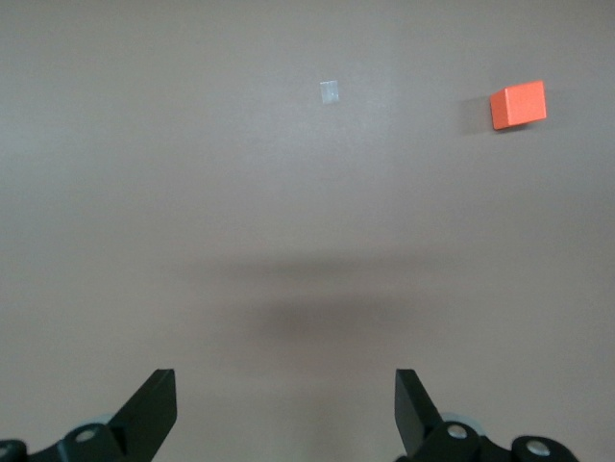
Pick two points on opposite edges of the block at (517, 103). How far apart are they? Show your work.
Physical size ≈ 5.0 cm
Edge pixels: (514, 86), (522, 124)
Size in pixels = sqrt((522 - 514)^2 + (124 - 86)^2) = 39 px
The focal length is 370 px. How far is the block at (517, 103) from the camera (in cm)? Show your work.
Distance from the camera = focal length * physical size / size in pixels = 370 * 5.0 / 39 = 47.4 cm
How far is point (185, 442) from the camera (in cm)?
63.4
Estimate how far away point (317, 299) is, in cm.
58.5
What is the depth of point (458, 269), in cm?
56.7
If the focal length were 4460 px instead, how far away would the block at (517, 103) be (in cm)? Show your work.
Distance from the camera = focal length * physical size / size in pixels = 4460 * 5.0 / 39 = 571.8 cm
